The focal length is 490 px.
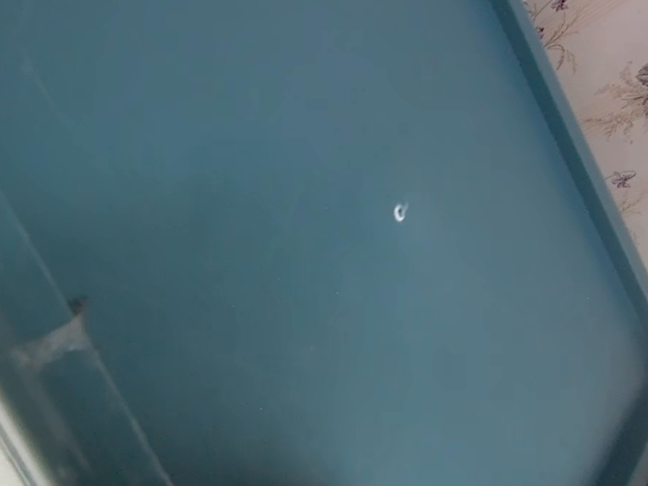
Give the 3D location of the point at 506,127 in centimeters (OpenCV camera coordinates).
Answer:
(5.4, -3.2, 16.9)

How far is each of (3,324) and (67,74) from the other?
0.04 meters

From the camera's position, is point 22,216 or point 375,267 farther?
point 375,267

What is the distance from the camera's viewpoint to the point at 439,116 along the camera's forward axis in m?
0.15

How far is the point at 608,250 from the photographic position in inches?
7.39

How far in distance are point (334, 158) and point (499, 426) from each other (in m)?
0.07

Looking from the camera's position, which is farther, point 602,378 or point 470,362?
point 602,378

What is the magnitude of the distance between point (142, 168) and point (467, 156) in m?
0.10

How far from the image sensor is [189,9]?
0.10m

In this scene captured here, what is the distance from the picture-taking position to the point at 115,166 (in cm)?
7.9

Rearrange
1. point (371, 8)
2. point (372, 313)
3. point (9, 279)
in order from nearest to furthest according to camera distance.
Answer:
point (9, 279) < point (372, 313) < point (371, 8)

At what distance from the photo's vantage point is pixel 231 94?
0.329 feet

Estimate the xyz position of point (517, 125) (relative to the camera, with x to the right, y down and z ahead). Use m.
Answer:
(0.058, -0.033, 0.173)

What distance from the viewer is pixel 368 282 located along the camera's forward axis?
11.3 centimetres

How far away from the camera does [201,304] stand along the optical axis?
0.08 metres

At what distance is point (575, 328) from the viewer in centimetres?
16.4

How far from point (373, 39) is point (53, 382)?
0.364 feet

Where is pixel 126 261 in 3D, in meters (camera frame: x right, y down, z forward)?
(-0.033, 0.003, 0.077)

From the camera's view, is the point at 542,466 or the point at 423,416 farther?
the point at 542,466

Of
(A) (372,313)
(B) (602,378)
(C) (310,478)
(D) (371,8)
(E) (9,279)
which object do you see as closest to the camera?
(E) (9,279)

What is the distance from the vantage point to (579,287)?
17.2 cm
